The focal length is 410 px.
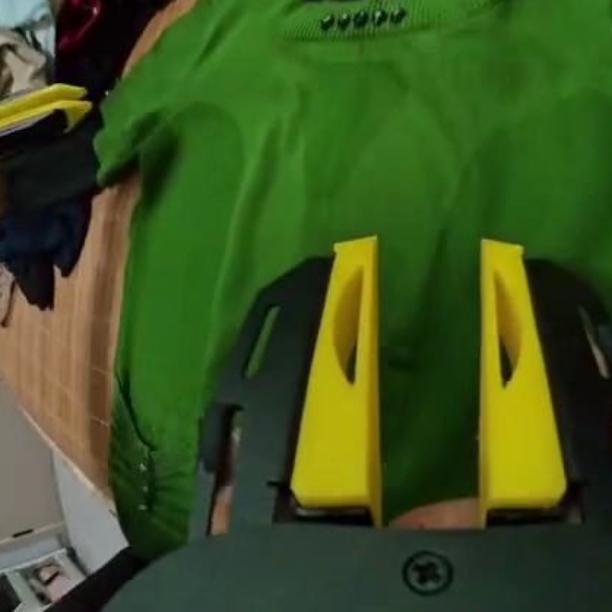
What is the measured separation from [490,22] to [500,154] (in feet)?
0.416

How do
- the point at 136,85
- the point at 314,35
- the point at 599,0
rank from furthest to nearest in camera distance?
the point at 136,85, the point at 314,35, the point at 599,0

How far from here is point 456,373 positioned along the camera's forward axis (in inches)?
11.54

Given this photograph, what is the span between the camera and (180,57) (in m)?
0.496

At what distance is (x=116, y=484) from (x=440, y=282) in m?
0.542

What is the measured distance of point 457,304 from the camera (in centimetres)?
29.2

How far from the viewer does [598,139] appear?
8.88 inches

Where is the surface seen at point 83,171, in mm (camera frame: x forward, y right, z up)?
(612, -372, 201)

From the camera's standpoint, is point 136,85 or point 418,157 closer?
point 418,157

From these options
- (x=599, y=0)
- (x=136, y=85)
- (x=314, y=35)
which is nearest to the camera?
(x=599, y=0)

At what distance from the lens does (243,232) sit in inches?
16.34

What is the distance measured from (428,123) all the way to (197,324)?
31.9cm

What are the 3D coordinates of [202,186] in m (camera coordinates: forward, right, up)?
(0.459, -0.123, 0.132)

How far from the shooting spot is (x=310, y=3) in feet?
1.234

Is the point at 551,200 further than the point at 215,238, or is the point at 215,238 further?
the point at 215,238

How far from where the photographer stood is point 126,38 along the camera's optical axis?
585mm

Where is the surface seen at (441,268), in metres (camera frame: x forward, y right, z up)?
(0.298, 0.103, 0.029)

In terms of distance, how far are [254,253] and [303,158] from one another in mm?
103

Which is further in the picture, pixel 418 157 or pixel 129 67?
pixel 129 67

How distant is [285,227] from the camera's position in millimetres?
385

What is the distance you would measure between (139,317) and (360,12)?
440 mm

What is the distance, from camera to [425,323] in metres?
0.306

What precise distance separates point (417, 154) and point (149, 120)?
1.301 ft
